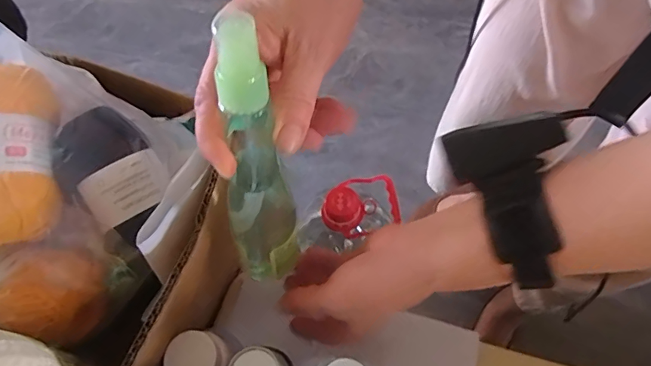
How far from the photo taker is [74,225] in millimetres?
376

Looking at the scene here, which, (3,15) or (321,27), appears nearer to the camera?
(321,27)

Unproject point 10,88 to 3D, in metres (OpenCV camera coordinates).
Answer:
(-0.214, -0.064, 0.324)

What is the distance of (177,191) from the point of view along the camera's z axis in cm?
31.9

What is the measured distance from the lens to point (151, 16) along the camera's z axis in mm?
1372

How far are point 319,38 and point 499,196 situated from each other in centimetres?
13.7

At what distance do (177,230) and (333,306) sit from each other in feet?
0.382

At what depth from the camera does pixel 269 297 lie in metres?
0.418

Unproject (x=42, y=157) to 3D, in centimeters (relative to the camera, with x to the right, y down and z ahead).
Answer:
(-19.6, -1.8, 32.9)

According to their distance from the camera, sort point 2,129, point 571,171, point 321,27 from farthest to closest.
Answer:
point 2,129, point 571,171, point 321,27

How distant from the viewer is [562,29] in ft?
1.475

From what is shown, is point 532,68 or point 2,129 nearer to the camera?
point 2,129

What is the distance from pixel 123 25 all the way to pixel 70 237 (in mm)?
1161

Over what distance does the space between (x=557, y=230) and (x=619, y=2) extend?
0.295 metres

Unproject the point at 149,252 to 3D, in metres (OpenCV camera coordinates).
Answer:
(-0.113, 0.045, 0.304)

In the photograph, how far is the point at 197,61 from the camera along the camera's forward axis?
124.1cm

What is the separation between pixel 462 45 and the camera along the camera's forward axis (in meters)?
1.217

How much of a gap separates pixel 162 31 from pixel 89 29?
0.716 feet

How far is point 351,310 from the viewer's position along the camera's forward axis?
30.1 centimetres

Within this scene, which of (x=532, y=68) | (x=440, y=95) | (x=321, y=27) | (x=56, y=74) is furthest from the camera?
(x=440, y=95)

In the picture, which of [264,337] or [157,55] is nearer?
[264,337]

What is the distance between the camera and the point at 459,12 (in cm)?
122.9
